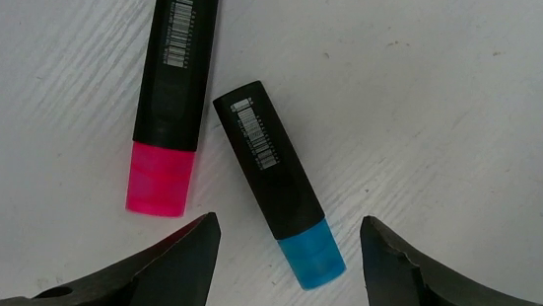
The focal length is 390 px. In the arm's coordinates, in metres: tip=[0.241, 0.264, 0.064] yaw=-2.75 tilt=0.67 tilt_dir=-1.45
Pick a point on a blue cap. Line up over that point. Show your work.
Blue cap: at (309, 257)
Spot straight below the gripper: (276, 196)
Error right in the picture ≈ 0.016 m
Error up in the picture ≈ -0.032 m
Picture right, in the arm's axes = (cos(yaw), sin(yaw)) = (cos(-2.75), sin(-2.75)) = (-0.924, -0.382)
Picture up, in the arm's axes = (-sin(yaw), cos(yaw)) = (0.382, -0.924)
Move = error right × picture right + error up × picture up = 0.016 × (-0.924, -0.382) + (-0.032) × (0.382, -0.924) = (-0.027, 0.023) m
Goal = tip + move = (0.241, 0.264) + (-0.027, 0.023) = (0.214, 0.287) m
Distance to move = √((-0.027)² + 0.023²) = 0.035 m
Already lined up (within 0.02 m)? 0.035 ≥ 0.02, so no
